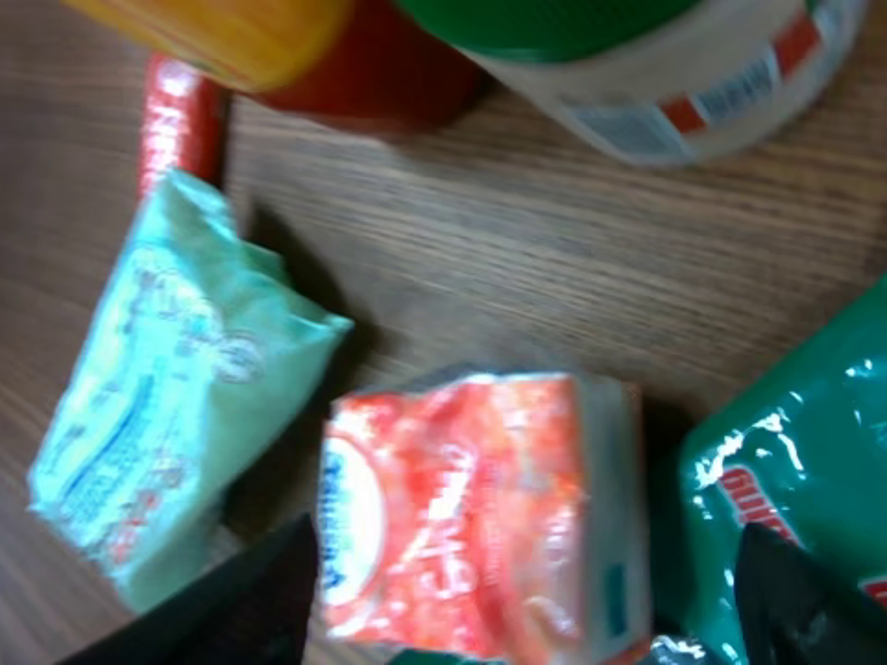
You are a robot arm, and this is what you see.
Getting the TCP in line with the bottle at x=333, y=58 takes 37 mm left and 71 mm up.
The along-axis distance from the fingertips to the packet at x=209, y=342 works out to 70 mm.
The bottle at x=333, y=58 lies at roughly 114 mm from the camera.
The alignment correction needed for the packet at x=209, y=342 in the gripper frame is 84 mm left and 3 mm up.
